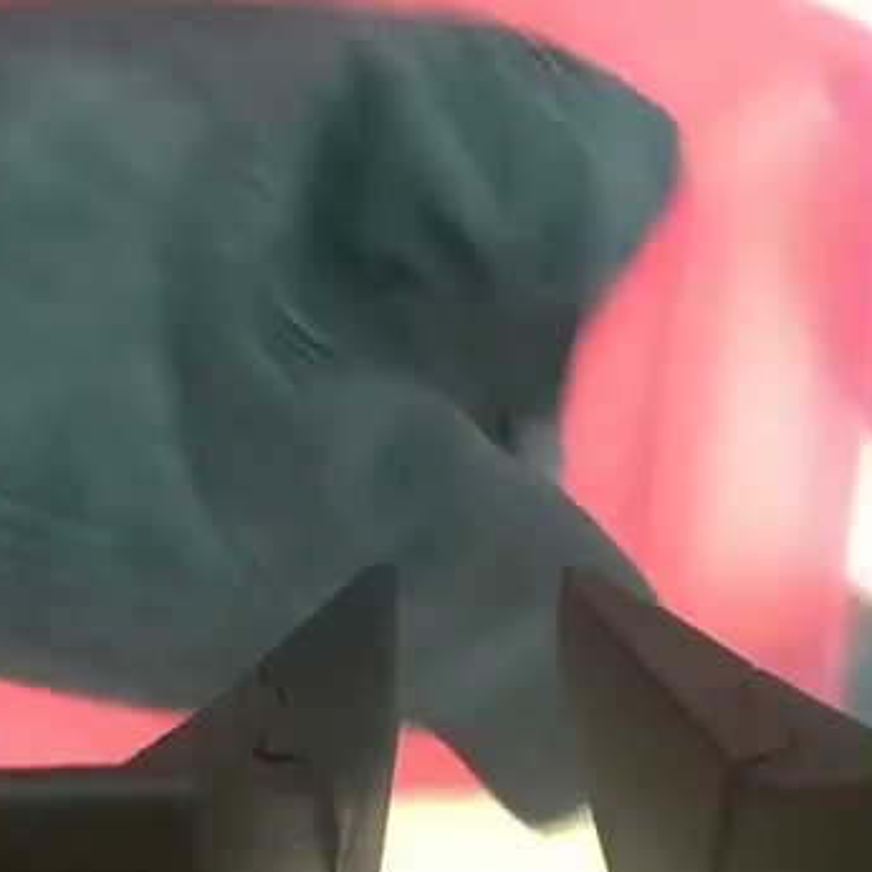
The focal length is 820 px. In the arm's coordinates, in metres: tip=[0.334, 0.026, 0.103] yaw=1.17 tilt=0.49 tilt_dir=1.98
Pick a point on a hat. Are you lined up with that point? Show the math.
Hat: pixel (115, 430)
Going straight down, the gripper lands at: (324, 534)
Gap right in the picture ≈ -0.046 m
Gap up in the picture ≈ 0.024 m
Picture right, in the arm's axes = (cos(yaw), sin(yaw)) = (cos(1.17), sin(1.17)) = (0.390, 0.921)
Picture up, in the arm's axes = (-sin(yaw), cos(yaw)) = (-0.921, 0.390)
Move = gap right × picture right + gap up × picture up = -0.046 × (0.390, 0.921) + 0.024 × (-0.921, 0.390) = (-0.040, -0.033) m
New position = tip + move = (0.334, 0.026) + (-0.040, -0.033) = (0.294, -0.007) m
Length of the move = √((-0.040)² + (-0.033)²) = 0.052 m
Lined up (within 0.02 m)? 0.052 ≥ 0.02, so no
